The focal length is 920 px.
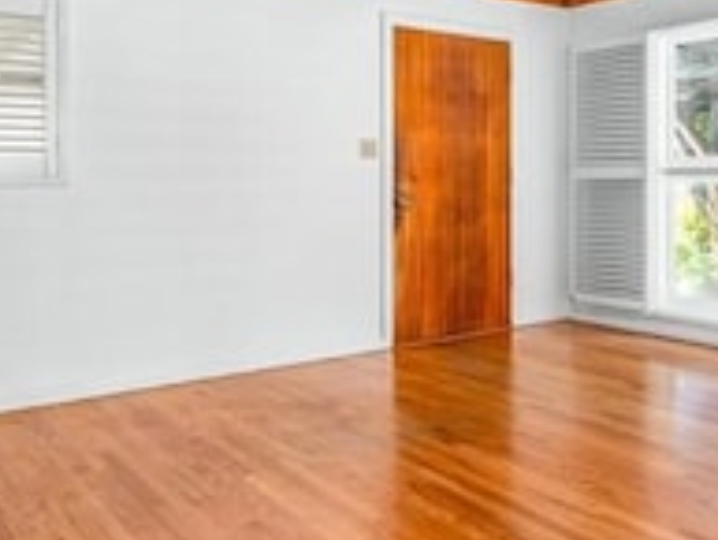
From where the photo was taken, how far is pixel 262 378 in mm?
5574

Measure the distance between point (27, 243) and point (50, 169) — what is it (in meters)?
0.38

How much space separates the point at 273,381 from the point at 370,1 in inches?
93.5

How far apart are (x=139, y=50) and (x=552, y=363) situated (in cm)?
285

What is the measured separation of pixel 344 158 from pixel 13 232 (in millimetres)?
1786

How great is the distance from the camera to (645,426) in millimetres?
4028

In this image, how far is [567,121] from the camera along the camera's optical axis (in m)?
6.70

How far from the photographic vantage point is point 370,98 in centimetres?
599

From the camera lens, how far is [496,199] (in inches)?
258

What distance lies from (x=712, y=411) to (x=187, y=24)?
3502mm

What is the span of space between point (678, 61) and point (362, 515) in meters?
3.89

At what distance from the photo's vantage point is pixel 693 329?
570cm

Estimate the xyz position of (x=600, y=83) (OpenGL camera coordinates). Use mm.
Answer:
(1723, 1327, -6338)

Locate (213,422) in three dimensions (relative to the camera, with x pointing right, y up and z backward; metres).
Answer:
(-0.58, -0.66, -4.71)

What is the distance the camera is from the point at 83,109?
5267 mm

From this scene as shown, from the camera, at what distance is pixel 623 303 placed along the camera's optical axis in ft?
20.6

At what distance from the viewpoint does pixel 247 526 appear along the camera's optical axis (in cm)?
336

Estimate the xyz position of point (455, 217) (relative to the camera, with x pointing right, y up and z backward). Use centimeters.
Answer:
(70, 37, -641)
